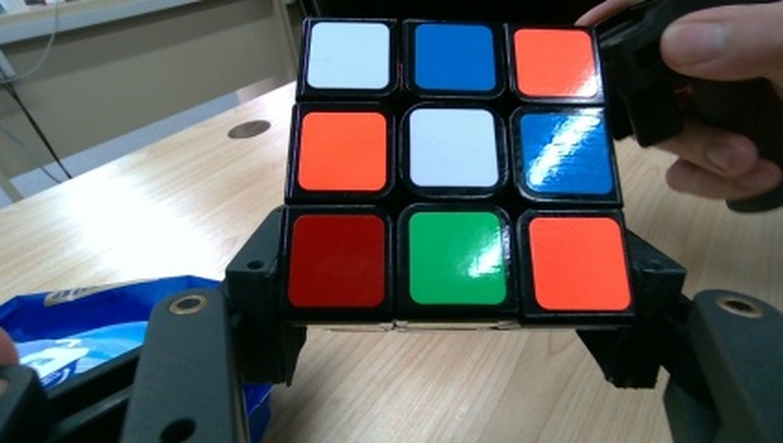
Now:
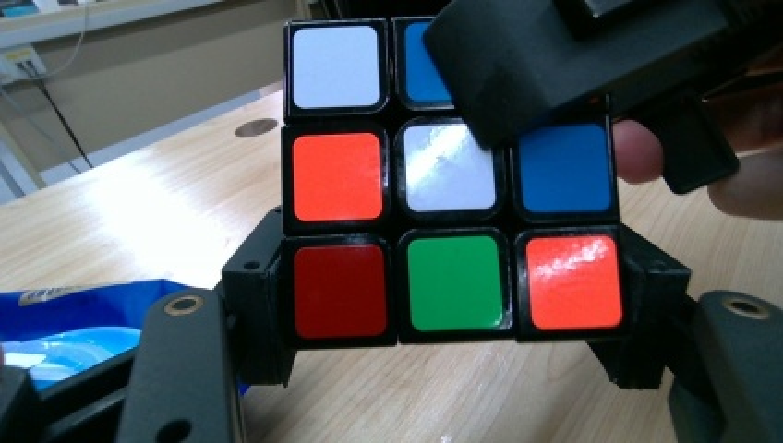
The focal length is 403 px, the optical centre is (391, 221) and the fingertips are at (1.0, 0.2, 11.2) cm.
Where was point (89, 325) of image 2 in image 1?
[120, 321]
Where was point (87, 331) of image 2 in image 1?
[118, 327]
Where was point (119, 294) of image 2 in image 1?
[147, 290]
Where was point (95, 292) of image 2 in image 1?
[122, 290]
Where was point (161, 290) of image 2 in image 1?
[188, 285]
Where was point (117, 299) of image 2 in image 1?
[146, 296]
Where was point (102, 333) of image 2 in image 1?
[134, 327]
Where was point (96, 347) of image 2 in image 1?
[131, 341]
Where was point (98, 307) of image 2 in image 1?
[127, 303]
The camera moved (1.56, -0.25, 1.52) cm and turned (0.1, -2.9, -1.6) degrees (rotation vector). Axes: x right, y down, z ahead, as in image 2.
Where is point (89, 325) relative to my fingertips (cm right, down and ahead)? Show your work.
In image 1: (120, 321)
Lens distortion: small
With the camera's turn undone = (120, 321) rotated by (-0.1, 2.9, 1.6) degrees = (146, 311)
Parallax in x = 146 - 89 = 57 px
Pixels from centre = 146 - 391 = -245 px
Depth = (focal length · move right - pixels from centre · move ahead) / parallax = (403 · 1.56 - (-245) · 1.52) / 57 = (628.68 - (-372.4)) / 57 = 1001.08 / 57 = 17.6 cm
Right of the camera ≈ -13.4 cm
Down from the camera ≈ 4.6 cm
From the fingertips = (right, down, depth) - fingertips = (-13.4, 4.6, 17.6) - (1.0, 0.2, 11.2) = (-14.4, 4.4, 6.4) cm
Between the fingers? no
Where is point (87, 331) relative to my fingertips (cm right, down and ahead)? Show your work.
In image 1: (118, 327)
Lens distortion: small
With the camera's turn undone = (118, 327) rotated by (-0.1, 2.9, 1.6) degrees = (144, 317)
Parallax in x = 144 - 87 = 57 px
Pixels from centre = 144 - 391 = -247 px
Depth = (focal length · move right - pixels from centre · move ahead) / parallax = (403 · 1.56 - (-247) · 1.52) / 57 = (628.68 - (-375.44)) / 57 = 1004.12 / 57 = 17.6 cm
Right of the camera ≈ -13.5 cm
Down from the camera ≈ 4.8 cm
From the fingertips = (right, down, depth) - fingertips = (-13.5, 4.8, 17.6) - (1.0, 0.2, 11.2) = (-14.5, 4.6, 6.4) cm
Between the fingers? no
